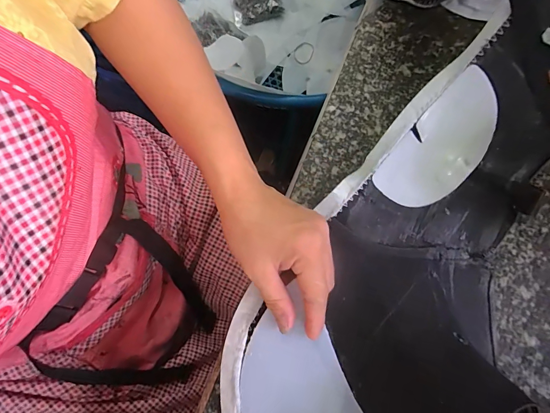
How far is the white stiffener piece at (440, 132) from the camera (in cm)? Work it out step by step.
Edge pixels: (492, 85), (390, 200)
Physical size ≈ 13.1 cm
Apparent size = sqrt((492 - 390)^2 + (200 - 85)^2) = 154 px
Focal length ≈ 330 px
Depth = focal length * physical size / apparent size = 330 * 13.1 / 154 = 28.1 cm
